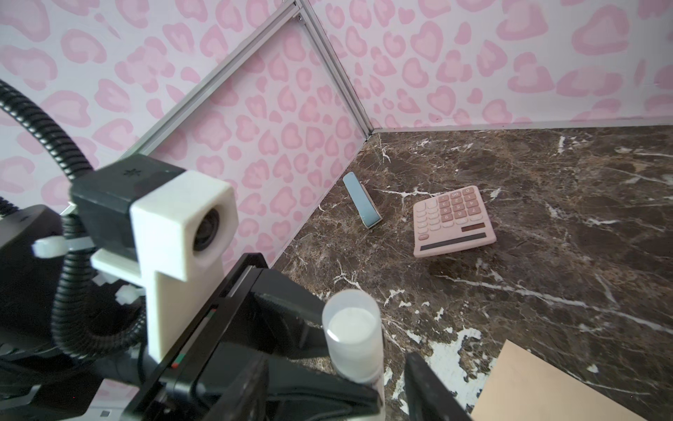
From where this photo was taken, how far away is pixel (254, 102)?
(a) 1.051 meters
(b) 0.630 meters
(b) 0.630 meters
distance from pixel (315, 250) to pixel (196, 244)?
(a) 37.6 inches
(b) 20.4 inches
(b) 20.4 inches
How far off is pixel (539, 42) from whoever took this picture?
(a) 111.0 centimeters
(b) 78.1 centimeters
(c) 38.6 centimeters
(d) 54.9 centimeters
(c) 38.6 centimeters
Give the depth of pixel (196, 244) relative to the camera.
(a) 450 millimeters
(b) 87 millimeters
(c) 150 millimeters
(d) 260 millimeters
(b) 87 millimeters
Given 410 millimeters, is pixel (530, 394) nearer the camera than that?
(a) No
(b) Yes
(b) Yes
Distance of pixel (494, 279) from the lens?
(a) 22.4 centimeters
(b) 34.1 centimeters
(b) 34.1 centimeters
